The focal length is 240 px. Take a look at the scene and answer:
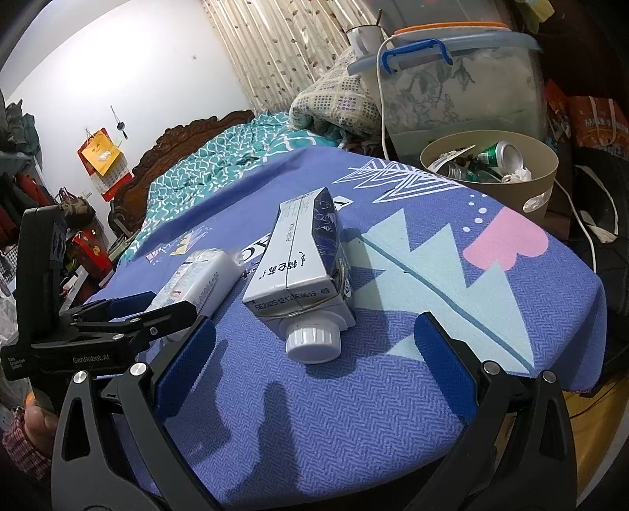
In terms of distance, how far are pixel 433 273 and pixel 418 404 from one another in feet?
0.260

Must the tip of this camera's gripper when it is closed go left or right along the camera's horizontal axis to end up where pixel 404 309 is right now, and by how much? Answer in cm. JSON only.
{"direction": "right", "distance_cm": 4.9}

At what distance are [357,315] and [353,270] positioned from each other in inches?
1.63

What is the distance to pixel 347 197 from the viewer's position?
0.275 metres

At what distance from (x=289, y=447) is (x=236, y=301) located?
0.438 ft

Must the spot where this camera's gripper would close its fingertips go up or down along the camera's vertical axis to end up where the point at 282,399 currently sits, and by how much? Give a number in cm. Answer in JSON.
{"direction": "down", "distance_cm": 4.2}

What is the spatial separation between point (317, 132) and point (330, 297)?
826mm

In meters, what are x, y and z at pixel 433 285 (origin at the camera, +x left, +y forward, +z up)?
(-0.069, 0.129, -0.019)

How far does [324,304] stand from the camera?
0.110m

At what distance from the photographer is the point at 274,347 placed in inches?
5.62

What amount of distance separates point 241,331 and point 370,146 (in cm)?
60.8

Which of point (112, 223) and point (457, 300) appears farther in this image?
point (112, 223)

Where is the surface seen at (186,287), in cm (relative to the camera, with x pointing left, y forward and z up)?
(10.9, 18.2, -3.0)

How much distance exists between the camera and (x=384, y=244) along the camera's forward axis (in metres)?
0.178

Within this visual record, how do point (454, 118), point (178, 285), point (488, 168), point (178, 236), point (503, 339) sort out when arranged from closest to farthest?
1. point (503, 339)
2. point (178, 285)
3. point (488, 168)
4. point (454, 118)
5. point (178, 236)

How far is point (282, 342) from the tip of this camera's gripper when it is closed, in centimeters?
3.3

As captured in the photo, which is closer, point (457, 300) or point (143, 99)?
point (457, 300)

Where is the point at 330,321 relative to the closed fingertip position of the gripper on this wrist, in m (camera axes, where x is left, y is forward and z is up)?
(-0.006, -0.014, 0.003)

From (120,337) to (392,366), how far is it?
0.454 feet

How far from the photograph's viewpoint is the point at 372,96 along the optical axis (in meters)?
0.518

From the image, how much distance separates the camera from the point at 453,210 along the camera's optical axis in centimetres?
16.8

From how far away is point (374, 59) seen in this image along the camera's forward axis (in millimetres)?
386

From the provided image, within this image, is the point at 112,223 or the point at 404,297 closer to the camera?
the point at 404,297

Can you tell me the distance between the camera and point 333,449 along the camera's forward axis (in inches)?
3.17

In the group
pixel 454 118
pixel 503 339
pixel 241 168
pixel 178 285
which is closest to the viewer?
pixel 503 339

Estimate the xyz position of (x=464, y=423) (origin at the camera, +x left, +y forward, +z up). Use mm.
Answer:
(-61, 66, -70)

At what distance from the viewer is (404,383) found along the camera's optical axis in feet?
0.307
